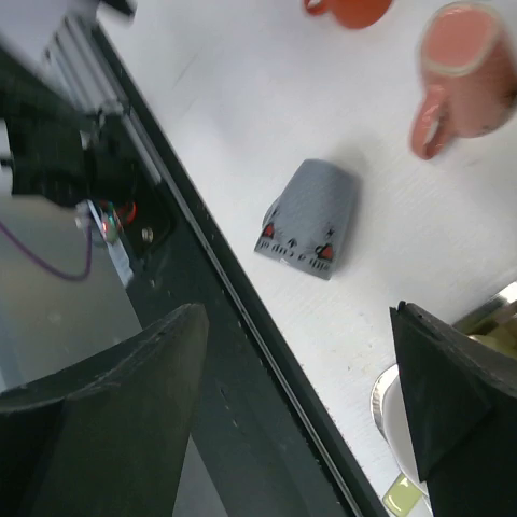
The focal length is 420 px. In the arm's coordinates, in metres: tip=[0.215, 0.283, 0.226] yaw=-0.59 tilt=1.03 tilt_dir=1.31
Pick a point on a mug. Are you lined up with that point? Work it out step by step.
Mug: at (470, 69)
Spot straight below the gripper: (431, 300)
Gap right in the image ≈ 0.045 m
Gap up in the image ≈ 0.137 m
Image right, in the arm's axes = (cos(yaw), sin(yaw)) = (cos(-0.59), sin(-0.59)) = (0.831, -0.556)
Image up, in the arm's axes = (-sin(yaw), cos(yaw)) = (0.556, 0.831)
Move = gap right * image right + gap up * image up = 0.045 * (0.831, -0.556) + 0.137 * (0.556, 0.831) = (0.114, 0.089) m
Target = tip + move = (0.215, 0.283) + (0.114, 0.089) = (0.329, 0.372) m
Distance to move = sqrt(0.114^2 + 0.089^2) = 0.145 m
Lined up (within 0.02 m)? 0.145 >= 0.02, so no
